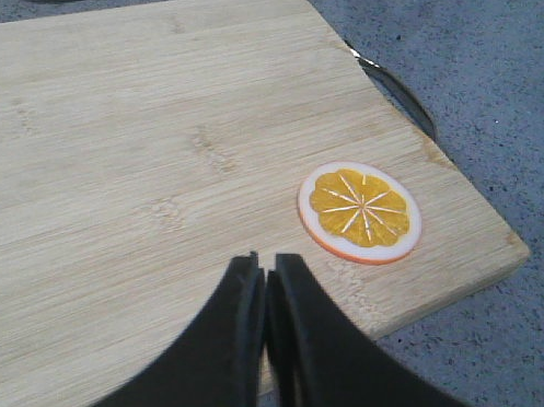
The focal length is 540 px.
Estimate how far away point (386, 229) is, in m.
0.245
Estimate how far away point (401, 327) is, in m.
0.231
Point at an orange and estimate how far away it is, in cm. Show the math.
Position in the image: (358, 212)
Edges: (303, 184), (416, 241)
Apparent size = √((416 − 303)² + (241 − 184)²) = 127 px
True size ≈ 5.8 cm
Depth = focal length × true size ÷ apparent size = 540 × 5.8 ÷ 127 = 24.7 cm
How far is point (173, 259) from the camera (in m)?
0.224
